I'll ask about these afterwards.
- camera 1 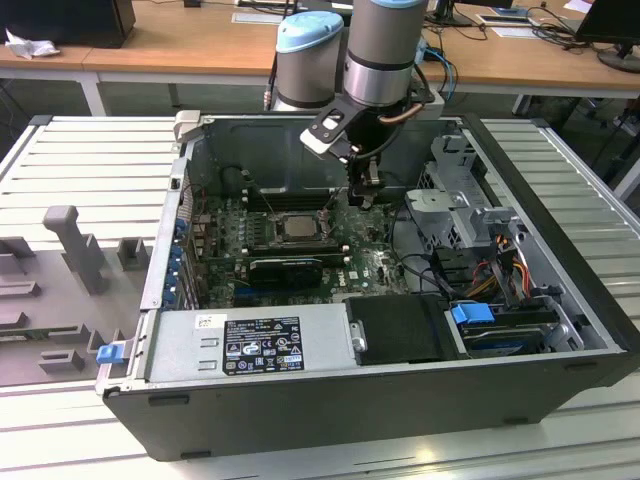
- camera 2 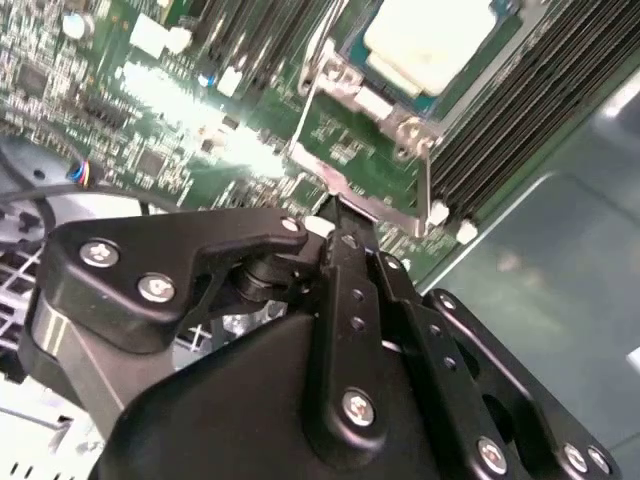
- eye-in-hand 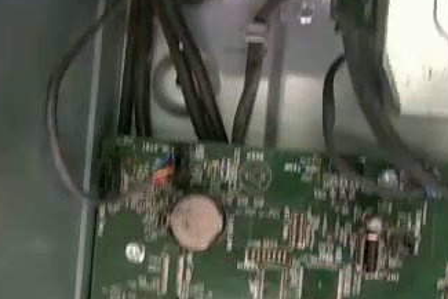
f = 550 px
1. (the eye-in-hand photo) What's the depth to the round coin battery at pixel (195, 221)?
20.6 centimeters
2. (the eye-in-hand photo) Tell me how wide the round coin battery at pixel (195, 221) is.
2.2 centimeters
